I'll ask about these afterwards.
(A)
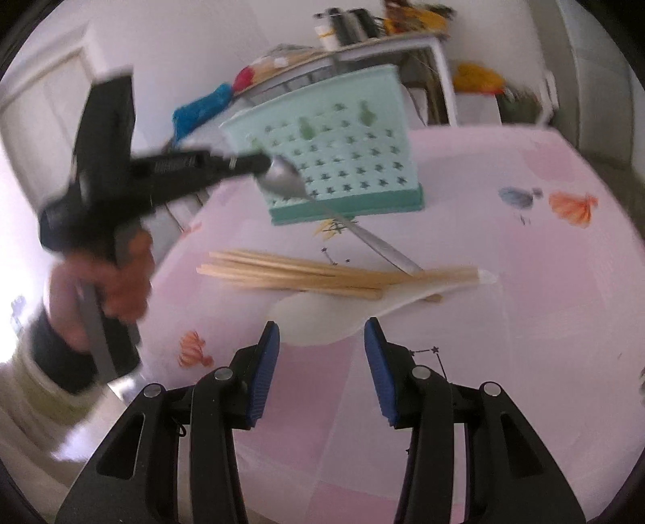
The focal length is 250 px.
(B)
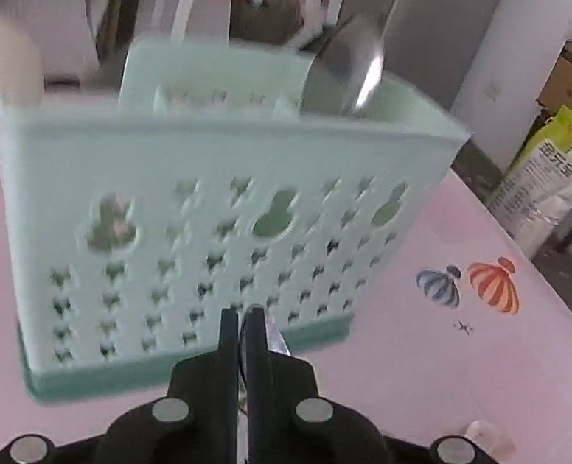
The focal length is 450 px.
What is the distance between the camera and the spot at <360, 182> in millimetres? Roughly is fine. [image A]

238

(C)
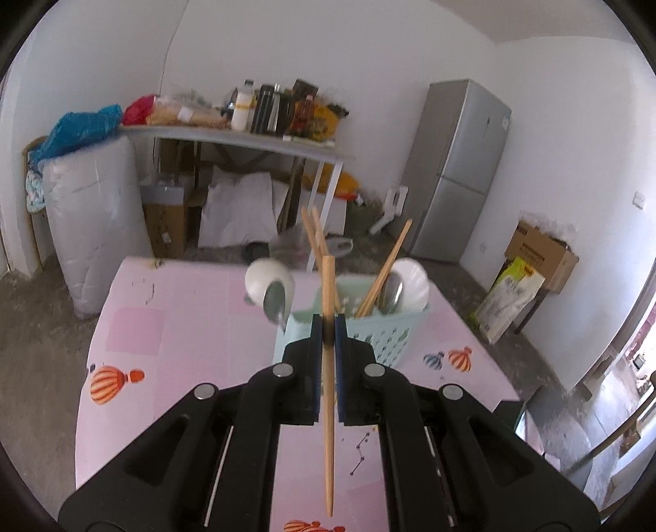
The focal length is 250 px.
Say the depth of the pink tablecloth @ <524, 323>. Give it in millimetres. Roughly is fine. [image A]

117

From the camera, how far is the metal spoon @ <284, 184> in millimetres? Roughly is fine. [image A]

198

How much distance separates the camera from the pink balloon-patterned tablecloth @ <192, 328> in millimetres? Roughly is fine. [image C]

333

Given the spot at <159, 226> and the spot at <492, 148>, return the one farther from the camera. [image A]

spot at <159, 226>

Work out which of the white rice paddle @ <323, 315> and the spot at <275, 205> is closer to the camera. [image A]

white rice paddle @ <323, 315>

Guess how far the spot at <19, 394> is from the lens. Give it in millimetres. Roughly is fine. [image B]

168

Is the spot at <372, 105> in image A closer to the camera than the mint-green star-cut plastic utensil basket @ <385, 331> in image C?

yes

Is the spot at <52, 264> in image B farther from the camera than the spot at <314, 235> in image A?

no

